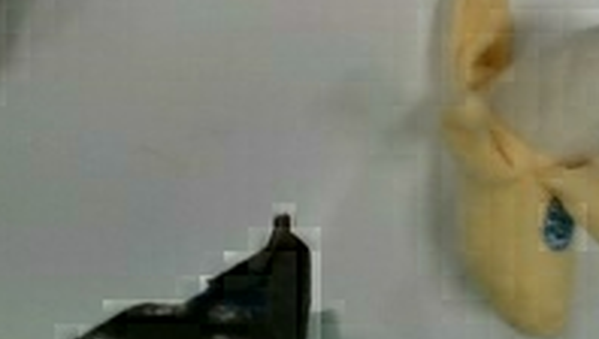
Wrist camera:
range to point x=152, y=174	0.322 metres.
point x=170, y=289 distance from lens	0.323 metres.
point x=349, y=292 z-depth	0.320 metres.
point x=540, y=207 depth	0.298 metres.
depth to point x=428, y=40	0.316 metres.
